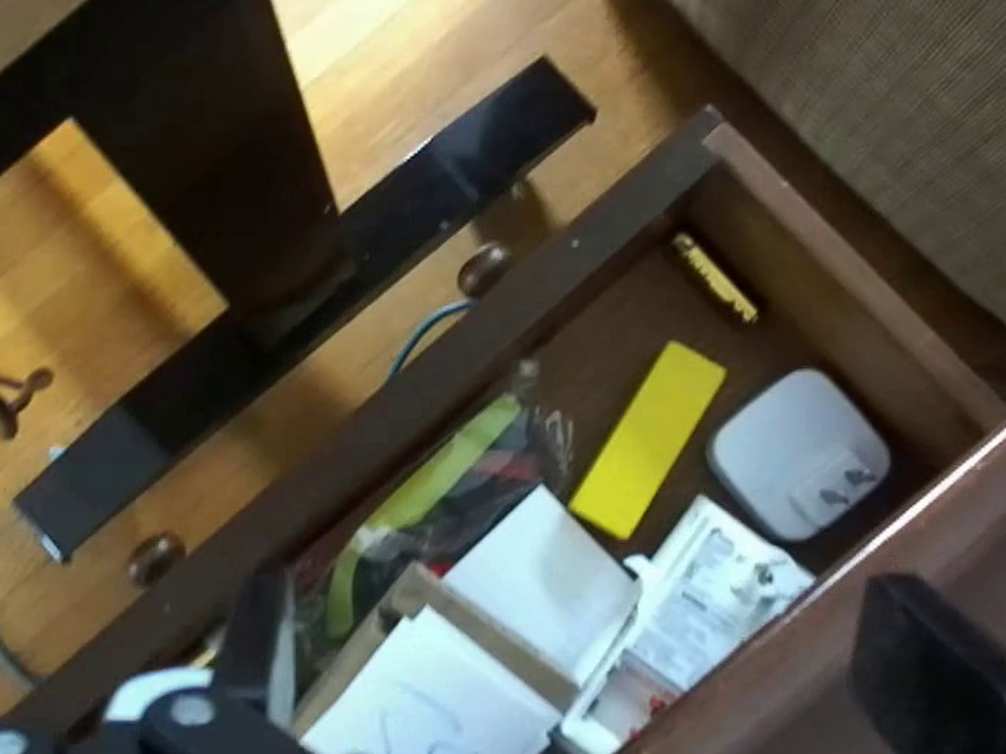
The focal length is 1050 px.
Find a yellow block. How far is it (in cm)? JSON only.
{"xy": [649, 439], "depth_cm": 44.4}
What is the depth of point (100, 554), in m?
1.033
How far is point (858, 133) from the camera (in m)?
0.897
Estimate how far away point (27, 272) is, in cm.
104.7
